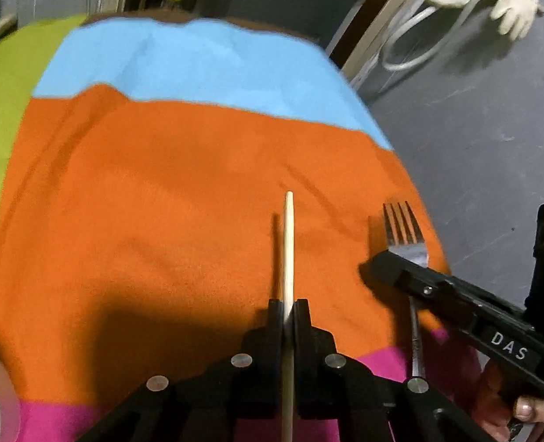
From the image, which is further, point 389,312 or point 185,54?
point 185,54

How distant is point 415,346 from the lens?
14.7cm

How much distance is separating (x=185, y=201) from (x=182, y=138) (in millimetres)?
51

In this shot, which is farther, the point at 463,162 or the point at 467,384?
the point at 463,162

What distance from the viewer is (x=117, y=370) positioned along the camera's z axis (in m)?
0.093

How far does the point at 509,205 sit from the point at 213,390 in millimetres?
728

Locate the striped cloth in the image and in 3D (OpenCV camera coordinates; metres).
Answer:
(160, 188), at (-0.065, -0.020, 0.148)

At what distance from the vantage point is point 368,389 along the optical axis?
0.208 feet

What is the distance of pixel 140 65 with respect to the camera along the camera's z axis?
0.184 m

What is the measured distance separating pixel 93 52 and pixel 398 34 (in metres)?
0.646

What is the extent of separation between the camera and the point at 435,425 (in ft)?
0.142

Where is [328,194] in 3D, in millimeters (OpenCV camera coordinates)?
(43, -20, 201)

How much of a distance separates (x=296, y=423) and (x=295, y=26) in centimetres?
117.6

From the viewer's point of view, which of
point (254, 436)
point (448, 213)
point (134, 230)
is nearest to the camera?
point (254, 436)

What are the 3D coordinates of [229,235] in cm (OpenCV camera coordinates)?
(-2.4, 0.8, 15.3)

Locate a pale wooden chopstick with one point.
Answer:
(288, 245)

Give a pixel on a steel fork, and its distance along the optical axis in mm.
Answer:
(405, 232), 175 mm

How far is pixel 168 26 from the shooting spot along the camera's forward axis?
0.236 m

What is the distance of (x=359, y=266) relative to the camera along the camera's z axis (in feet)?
0.579

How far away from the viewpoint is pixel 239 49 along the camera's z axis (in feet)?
0.832
